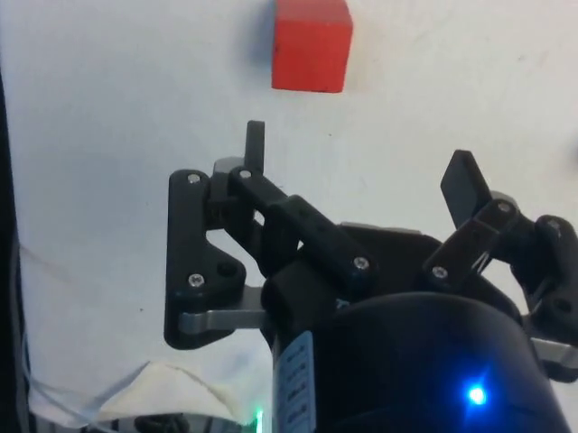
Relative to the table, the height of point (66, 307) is 0.0 cm.
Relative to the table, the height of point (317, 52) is 5.2 cm.
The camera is 40.9 cm above the table.
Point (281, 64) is 5.0 cm above the table.
